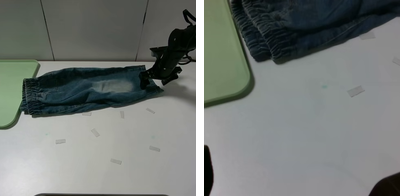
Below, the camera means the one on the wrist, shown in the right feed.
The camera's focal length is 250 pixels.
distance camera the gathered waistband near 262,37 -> About 409 mm from the camera.
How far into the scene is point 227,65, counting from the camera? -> Around 410 mm.
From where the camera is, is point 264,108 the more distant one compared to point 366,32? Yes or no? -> No.
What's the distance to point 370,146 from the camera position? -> Somewhere near 368 mm.
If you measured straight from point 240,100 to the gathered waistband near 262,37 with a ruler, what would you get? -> About 111 mm apart.
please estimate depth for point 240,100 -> 385 mm.
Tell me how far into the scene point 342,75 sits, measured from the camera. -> I'd say 425 mm.
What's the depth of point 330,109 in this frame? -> 391 mm.
